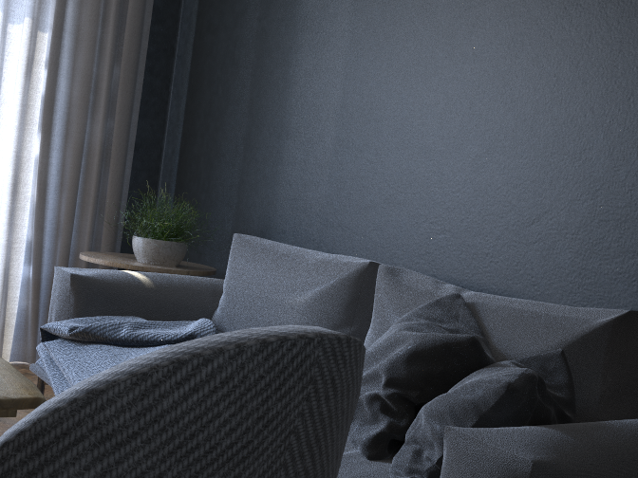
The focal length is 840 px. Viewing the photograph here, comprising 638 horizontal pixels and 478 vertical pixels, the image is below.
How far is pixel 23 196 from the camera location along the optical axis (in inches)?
155

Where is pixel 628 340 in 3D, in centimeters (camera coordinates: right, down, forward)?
(68, 22, 186)

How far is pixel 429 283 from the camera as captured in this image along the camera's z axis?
2394mm

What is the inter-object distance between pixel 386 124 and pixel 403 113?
89 mm

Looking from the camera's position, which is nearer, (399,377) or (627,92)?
(399,377)

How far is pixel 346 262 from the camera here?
8.71 feet

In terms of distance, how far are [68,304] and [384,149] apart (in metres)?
1.26

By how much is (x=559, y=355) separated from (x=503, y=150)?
88cm

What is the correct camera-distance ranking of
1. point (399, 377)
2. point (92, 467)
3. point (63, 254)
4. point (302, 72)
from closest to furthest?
1. point (92, 467)
2. point (399, 377)
3. point (302, 72)
4. point (63, 254)

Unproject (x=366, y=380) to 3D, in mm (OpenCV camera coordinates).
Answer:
(107, 317, 1877)

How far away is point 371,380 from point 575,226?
0.82 meters

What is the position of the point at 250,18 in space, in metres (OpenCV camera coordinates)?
(-0.32, -1.02, 3.92)

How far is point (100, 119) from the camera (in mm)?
4108

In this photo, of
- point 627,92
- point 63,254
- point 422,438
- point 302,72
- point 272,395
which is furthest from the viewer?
point 63,254

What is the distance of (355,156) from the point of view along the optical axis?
3.16 m

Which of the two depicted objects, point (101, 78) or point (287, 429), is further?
point (101, 78)

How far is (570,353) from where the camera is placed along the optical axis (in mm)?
1873

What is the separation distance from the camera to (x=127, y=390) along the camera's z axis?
2.12 feet

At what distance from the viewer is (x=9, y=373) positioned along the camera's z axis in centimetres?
153

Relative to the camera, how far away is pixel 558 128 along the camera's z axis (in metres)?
2.40

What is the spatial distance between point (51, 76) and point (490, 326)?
8.93 ft

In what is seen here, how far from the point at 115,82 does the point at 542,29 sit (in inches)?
94.4
